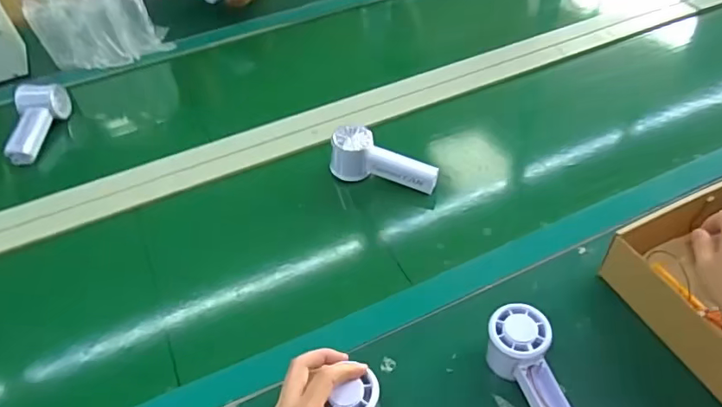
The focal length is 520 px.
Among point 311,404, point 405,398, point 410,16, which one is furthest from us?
point 410,16

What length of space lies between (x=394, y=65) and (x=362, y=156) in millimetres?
896

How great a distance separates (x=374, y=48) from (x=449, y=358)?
1.123m

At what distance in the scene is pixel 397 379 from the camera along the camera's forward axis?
1.764ft

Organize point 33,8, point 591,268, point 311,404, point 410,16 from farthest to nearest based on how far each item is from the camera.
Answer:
1. point 410,16
2. point 33,8
3. point 591,268
4. point 311,404

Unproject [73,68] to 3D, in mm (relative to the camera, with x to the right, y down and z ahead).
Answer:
(-545, -252, 1033)

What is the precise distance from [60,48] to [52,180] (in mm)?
276

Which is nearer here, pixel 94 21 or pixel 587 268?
pixel 587 268

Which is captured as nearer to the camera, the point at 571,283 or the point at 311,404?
the point at 311,404

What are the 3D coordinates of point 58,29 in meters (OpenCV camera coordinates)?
(-0.539, -0.308, 0.978)

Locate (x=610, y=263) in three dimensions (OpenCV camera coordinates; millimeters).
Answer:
(280, 68, 561)

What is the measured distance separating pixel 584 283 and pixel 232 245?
1.703ft

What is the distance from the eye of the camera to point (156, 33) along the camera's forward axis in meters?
1.084

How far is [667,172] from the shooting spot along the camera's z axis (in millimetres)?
713

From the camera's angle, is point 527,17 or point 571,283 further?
point 527,17

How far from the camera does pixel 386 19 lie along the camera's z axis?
144.7cm

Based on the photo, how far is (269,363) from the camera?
1.909 feet

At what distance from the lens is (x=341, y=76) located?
59.20 inches

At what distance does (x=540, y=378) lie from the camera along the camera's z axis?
18.34 inches

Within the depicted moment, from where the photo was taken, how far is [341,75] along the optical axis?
4.928 feet

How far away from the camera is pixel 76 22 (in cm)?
97.8

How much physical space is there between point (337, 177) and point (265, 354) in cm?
27.8

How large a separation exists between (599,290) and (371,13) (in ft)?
3.470
